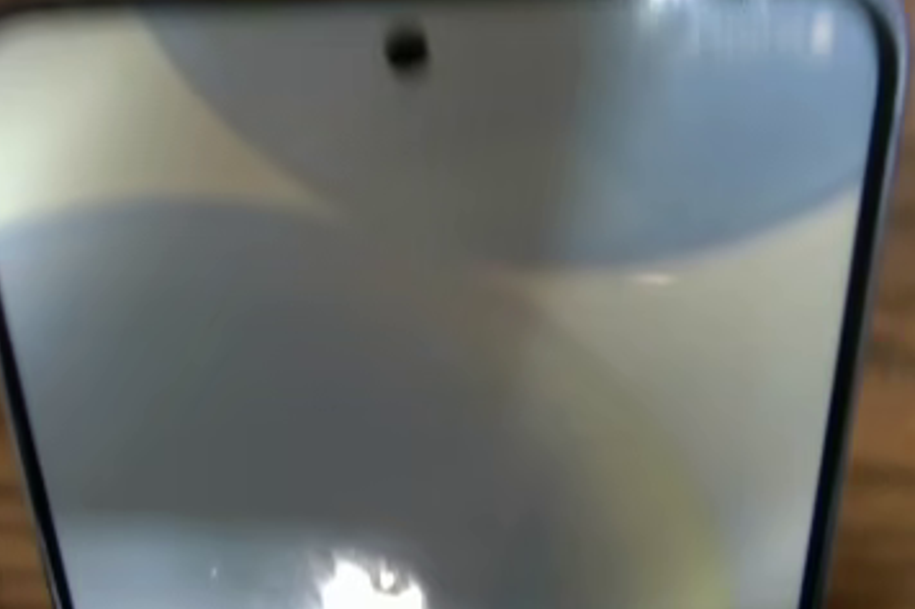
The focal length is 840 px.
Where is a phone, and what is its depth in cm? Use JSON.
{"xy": [425, 235], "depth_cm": 7.2}
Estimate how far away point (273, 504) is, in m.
0.082
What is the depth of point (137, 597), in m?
0.087
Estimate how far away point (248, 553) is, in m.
0.085
